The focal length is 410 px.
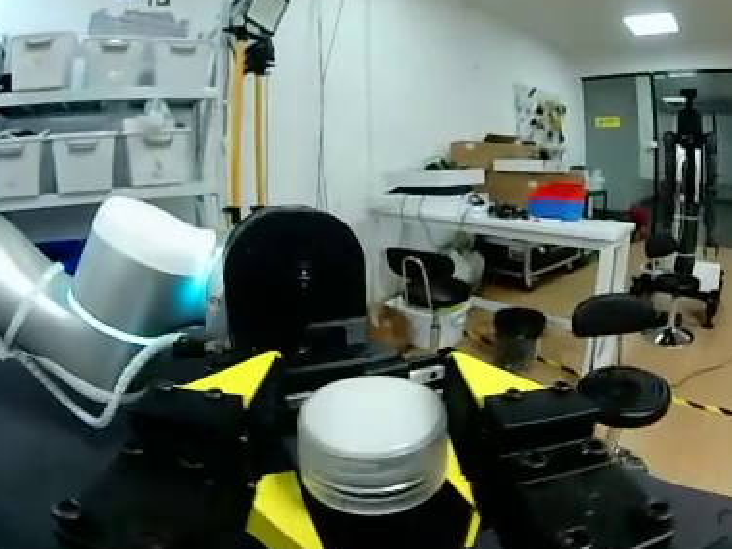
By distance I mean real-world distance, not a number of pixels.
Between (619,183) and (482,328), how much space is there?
10.981 feet

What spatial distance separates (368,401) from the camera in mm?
97

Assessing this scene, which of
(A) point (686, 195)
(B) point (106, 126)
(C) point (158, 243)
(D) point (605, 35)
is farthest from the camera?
(D) point (605, 35)

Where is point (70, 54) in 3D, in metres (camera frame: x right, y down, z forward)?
(-1.166, -0.804, 1.093)

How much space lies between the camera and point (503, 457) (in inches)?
2.89

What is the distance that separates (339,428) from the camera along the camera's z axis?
0.289 feet

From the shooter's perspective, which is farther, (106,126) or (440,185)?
(440,185)

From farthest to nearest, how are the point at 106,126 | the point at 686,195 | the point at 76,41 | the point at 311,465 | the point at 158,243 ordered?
the point at 686,195, the point at 106,126, the point at 76,41, the point at 158,243, the point at 311,465

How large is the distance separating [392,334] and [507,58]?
9.273ft

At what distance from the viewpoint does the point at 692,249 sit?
6.685 ft

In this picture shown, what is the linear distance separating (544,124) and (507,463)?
4.365 meters

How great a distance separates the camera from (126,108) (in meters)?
1.442

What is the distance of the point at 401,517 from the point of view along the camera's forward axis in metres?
0.084

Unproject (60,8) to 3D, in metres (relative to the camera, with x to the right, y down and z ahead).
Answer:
(-1.596, -1.288, 1.294)

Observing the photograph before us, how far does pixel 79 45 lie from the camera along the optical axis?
3.937 feet

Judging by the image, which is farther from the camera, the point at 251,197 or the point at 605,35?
the point at 605,35

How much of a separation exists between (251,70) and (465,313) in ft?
5.410

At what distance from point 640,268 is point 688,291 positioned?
57.6cm

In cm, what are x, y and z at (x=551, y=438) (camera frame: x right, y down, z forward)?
(3.8, 3.6, 7.4)

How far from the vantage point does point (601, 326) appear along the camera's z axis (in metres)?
1.093

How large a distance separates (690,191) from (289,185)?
8.376 ft

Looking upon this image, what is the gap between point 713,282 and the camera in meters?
1.900

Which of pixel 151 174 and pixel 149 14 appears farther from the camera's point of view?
pixel 149 14
